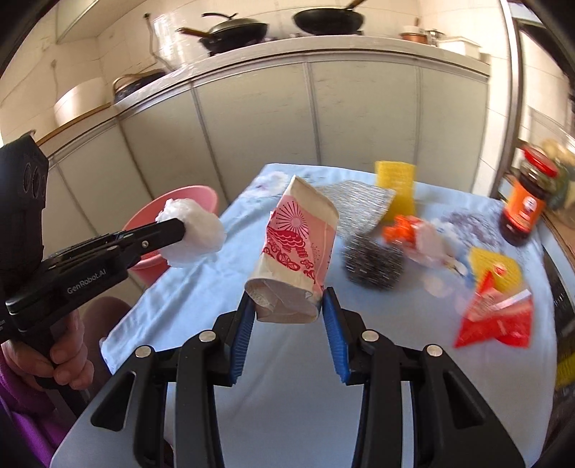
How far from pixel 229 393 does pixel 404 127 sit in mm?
877

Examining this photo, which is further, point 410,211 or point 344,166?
point 344,166

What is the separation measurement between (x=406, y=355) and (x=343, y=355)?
0.03 metres

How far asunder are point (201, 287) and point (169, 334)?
0.225ft

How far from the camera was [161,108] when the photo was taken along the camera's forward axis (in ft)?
2.05

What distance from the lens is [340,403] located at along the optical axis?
0.14 meters

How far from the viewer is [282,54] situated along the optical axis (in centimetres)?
52.0

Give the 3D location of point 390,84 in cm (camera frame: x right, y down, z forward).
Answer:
(34.2, -51.4, 55.6)

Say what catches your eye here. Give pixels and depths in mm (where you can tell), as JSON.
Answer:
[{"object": "orange wrapper", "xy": [406, 226], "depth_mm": 207}, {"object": "sauce jar", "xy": [525, 212]}, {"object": "blue tablecloth", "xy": [223, 288], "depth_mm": 238}, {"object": "bag", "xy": [194, 237], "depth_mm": 167}, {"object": "steel wool ball", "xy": [374, 261], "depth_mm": 190}, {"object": "red plastic wrapper", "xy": [496, 316]}]

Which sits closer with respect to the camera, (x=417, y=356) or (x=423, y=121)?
(x=417, y=356)

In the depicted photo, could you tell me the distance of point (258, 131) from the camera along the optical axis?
71.0 cm

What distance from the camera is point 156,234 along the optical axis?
0.454 ft

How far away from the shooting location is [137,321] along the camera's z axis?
0.20 m

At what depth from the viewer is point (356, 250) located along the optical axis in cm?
19.7

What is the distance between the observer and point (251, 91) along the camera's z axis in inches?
23.99

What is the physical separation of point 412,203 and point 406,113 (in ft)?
1.95

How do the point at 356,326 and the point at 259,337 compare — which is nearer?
the point at 356,326

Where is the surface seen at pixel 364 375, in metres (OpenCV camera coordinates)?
(0.026, 0.047, 0.061)
